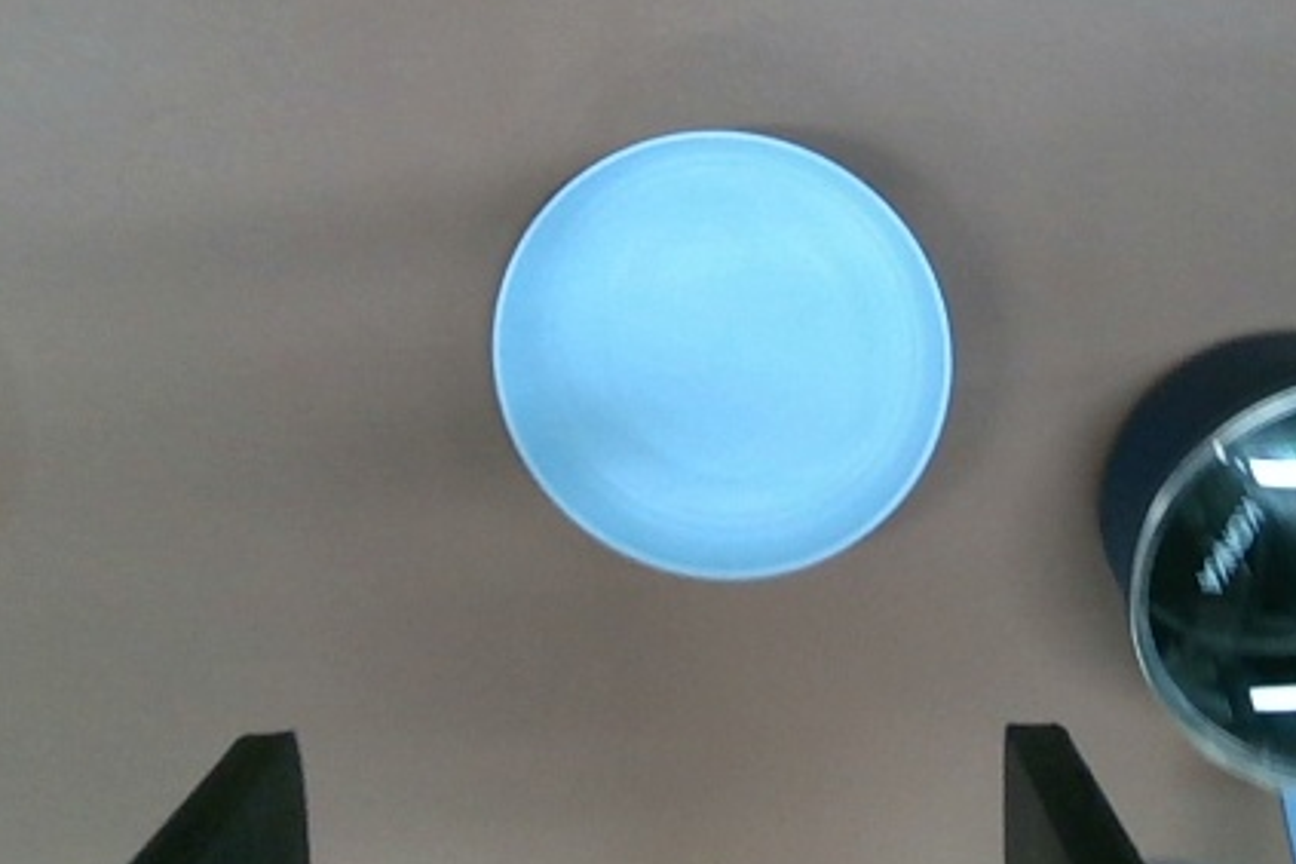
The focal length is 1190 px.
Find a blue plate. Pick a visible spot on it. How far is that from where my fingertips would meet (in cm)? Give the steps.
Where the fingertips would meet: pixel (655, 749), depth: about 16.4 cm
Blue plate: pixel (721, 329), depth: about 52.3 cm
Forward = object depth - fingertip depth = 52.3 - 16.4 = 35.9 cm
Right of the fingertips: about 0.5 cm
Down from the fingertips: about -5.4 cm
Distance = sqrt(forward^2 + right^2 + down^2) = sqrt(35.9^2 + 0.5^2 + (-5.4)^2) = 36.3 cm
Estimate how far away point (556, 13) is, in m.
0.494
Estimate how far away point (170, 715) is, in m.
0.593
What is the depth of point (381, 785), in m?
0.592
